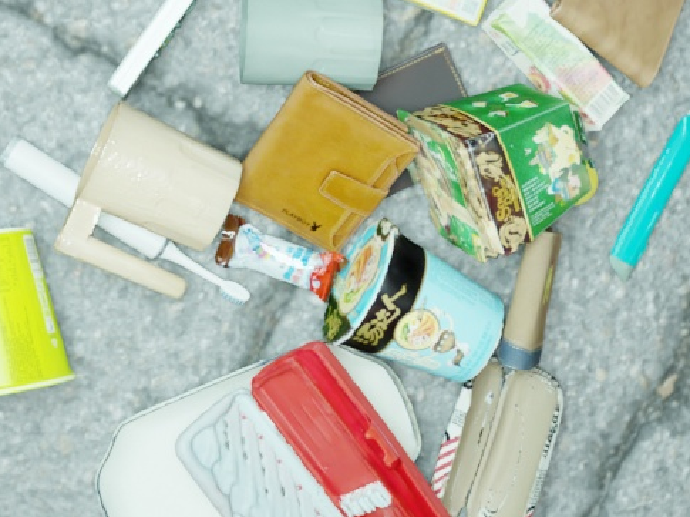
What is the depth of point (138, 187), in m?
0.95
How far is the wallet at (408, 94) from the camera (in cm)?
105.8
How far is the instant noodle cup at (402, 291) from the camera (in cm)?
104.8
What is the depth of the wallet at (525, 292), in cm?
106.6
